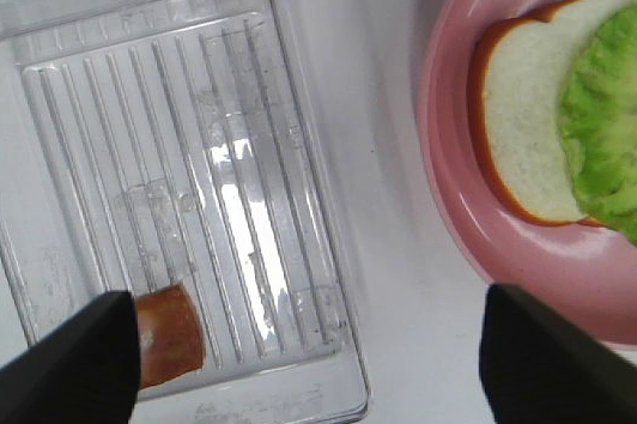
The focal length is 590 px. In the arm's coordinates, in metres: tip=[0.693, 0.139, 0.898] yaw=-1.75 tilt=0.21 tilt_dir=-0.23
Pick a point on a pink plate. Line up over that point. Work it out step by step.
Pink plate: at (625, 292)
Spot straight below the gripper: (297, 187)
Gap right in the image ≈ 0.157 m
Gap up in the image ≈ -0.047 m
Image right, in the arm's axes = (cos(yaw), sin(yaw)) = (cos(-1.75), sin(-1.75)) = (-0.178, -0.984)
Image up, in the arm's axes = (-sin(yaw), cos(yaw)) = (0.984, -0.178)
Move = gap right · image right + gap up · image up = 0.157 · (-0.178, -0.984) + (-0.047) · (0.984, -0.178) = (-0.074, -0.146) m
Target = tip + move = (0.693, 0.139) + (-0.074, -0.146) = (0.619, -0.007) m
Length of the move = √((-0.074)² + (-0.146)²) = 0.164 m
Lined up before moving (within 0.02 m)? 0.164 ≥ 0.02, so no
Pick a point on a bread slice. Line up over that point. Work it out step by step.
Bread slice: at (523, 55)
Spot straight below the gripper: (297, 187)
Gap right in the image ≈ 0.096 m
Gap up in the image ≈ 0.063 m
Image right, in the arm's axes = (cos(yaw), sin(yaw)) = (cos(-1.75), sin(-1.75)) = (-0.178, -0.984)
Image up, in the arm's axes = (-sin(yaw), cos(yaw)) = (0.984, -0.178)
Move = gap right · image right + gap up · image up = 0.096 · (-0.178, -0.984) + 0.063 · (0.984, -0.178) = (0.045, -0.106) m
Target = tip + move = (0.693, 0.139) + (0.045, -0.106) = (0.738, 0.033) m
Length of the move = √(0.045² + (-0.106)²) = 0.115 m
Lined up before moving (within 0.02 m)? 0.115 ≥ 0.02, so no
